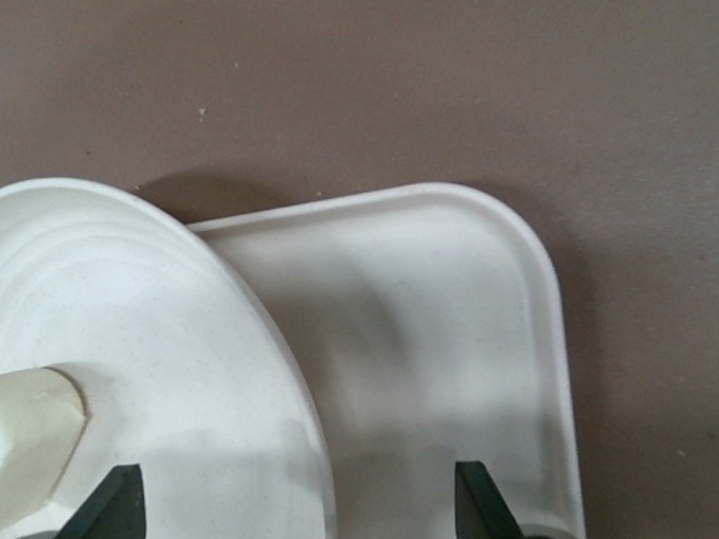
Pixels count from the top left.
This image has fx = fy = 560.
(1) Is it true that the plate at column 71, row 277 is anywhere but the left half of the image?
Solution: no
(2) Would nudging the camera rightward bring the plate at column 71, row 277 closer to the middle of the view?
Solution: no
